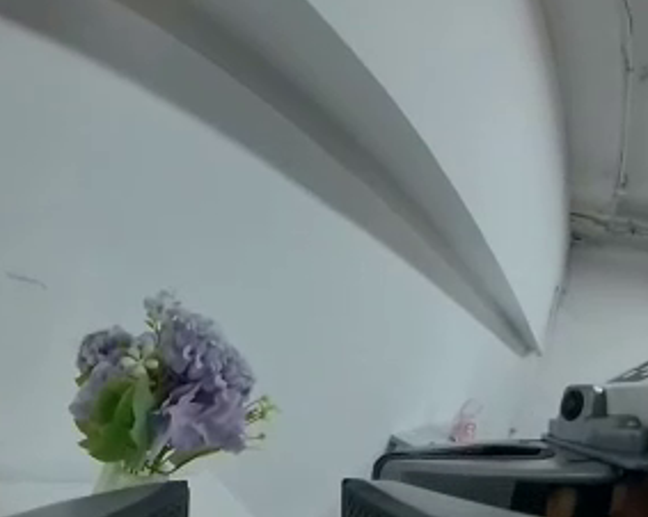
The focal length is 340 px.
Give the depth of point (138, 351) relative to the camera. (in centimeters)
That's 17.3 centimeters.
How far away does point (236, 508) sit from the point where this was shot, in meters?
Point (236, 508) sits about 0.471 meters away.
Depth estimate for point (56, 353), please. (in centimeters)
Roughly 34.9 centimeters from the viewpoint.
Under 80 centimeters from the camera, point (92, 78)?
Yes
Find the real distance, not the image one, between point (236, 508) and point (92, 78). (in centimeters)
My estimate is 67.9 centimeters.
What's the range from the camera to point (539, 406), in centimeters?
Point (539, 406) sits about 351.6 centimeters away.
